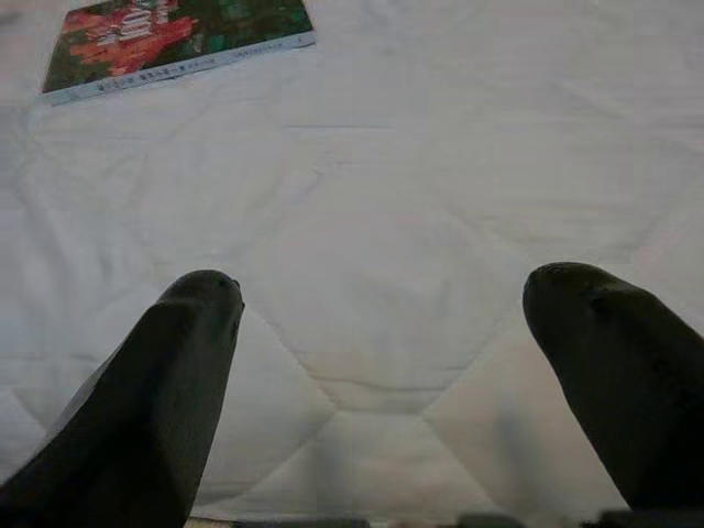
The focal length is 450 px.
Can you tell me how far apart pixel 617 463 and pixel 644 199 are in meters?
0.180

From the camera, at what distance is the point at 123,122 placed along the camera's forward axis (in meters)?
0.294

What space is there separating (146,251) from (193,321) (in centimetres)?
17.9

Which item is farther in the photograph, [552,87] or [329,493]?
[552,87]

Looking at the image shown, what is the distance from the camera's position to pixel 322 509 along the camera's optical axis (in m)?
0.198

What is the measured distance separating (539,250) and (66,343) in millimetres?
231

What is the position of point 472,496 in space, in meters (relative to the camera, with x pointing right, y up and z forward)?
(0.051, -0.098, 0.188)

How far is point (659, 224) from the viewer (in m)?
0.207

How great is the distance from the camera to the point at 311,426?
19.7cm

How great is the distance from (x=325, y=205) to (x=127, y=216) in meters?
0.111

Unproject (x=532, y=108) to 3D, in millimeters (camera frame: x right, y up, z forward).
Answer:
(105, 89, 259)

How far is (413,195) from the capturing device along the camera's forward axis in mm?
232

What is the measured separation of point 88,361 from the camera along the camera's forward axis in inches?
8.41

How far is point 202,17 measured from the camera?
35.6 centimetres

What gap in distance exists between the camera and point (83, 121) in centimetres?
30.0

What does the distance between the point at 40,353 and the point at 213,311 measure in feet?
0.612

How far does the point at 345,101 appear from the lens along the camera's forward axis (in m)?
0.282

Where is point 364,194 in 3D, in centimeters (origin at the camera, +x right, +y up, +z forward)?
(0.7, 3.6, 23.7)

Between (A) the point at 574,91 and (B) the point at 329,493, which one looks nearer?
(B) the point at 329,493

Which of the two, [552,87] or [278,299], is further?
[552,87]

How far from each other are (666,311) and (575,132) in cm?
20.2
